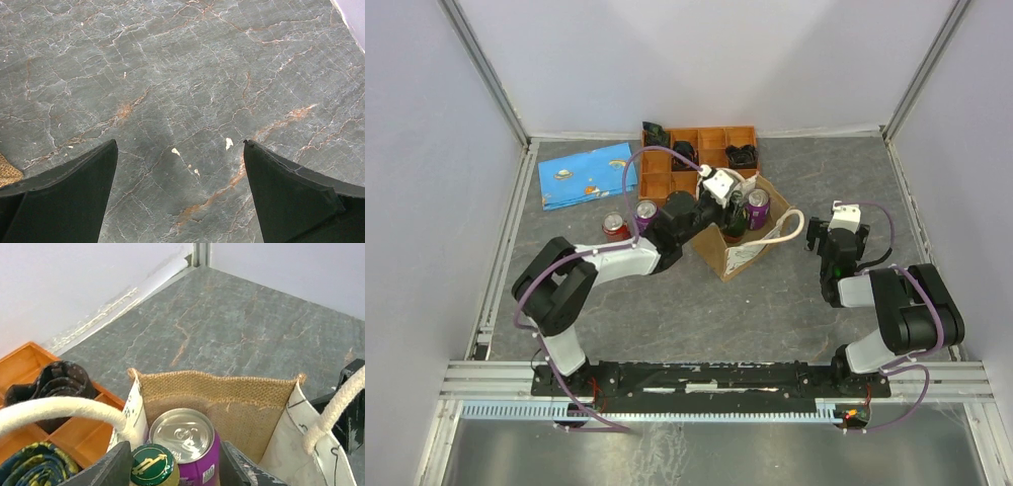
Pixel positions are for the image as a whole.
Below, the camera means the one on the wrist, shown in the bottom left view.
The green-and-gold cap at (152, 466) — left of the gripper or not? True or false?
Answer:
True
